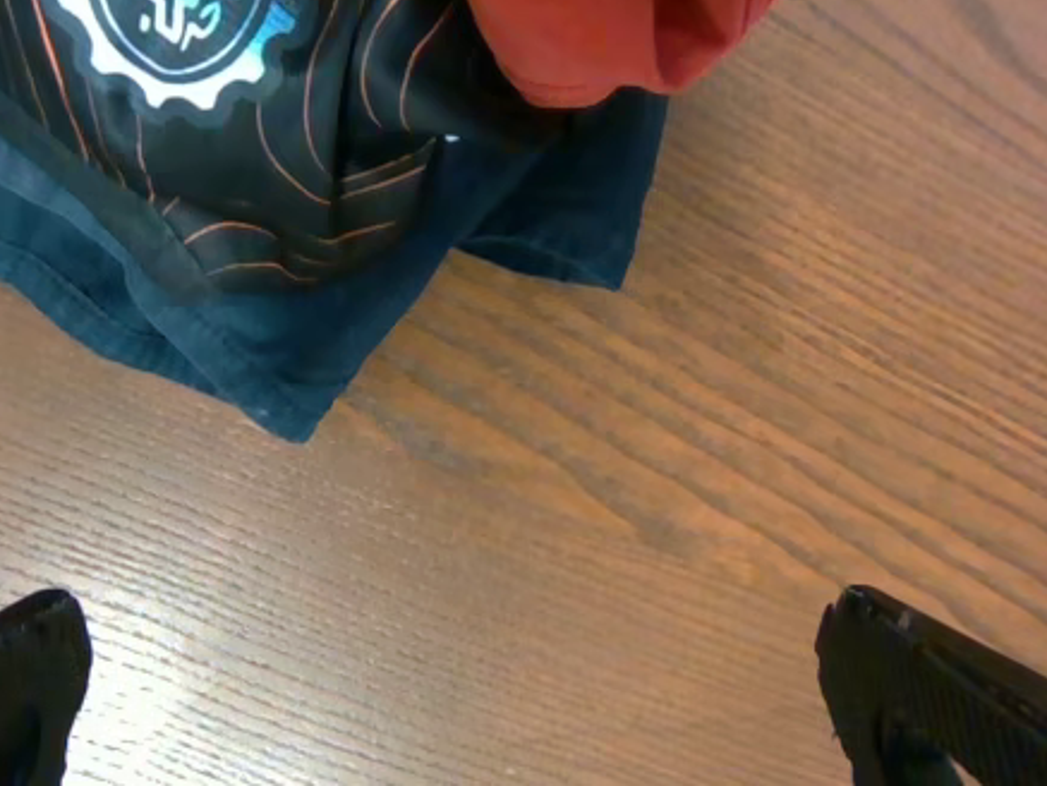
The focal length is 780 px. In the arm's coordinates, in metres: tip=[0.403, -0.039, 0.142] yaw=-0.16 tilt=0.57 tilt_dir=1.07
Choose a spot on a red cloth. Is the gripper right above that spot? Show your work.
Red cloth: pixel (614, 5)
Spot straight below the gripper: (353, 498)
Offset right in the picture ≈ 0.042 m
Offset up in the picture ≈ 0.110 m
Picture right, in the arm's axes = (cos(yaw), sin(yaw)) = (cos(-0.16), sin(-0.16)) = (0.987, -0.159)
Picture up, in the arm's axes = (-sin(yaw), cos(yaw)) = (0.159, 0.987)
Move = offset right * picture right + offset up * picture up = 0.042 * (0.987, -0.159) + 0.110 * (0.159, 0.987) = (0.059, 0.102) m
Goal = tip + move = (0.403, -0.039) + (0.059, 0.102) = (0.462, 0.063) m
Length of the move = sqrt(0.059^2 + 0.102^2) = 0.118 m
Lined up (within 0.02 m)? 0.118 >= 0.02, so no
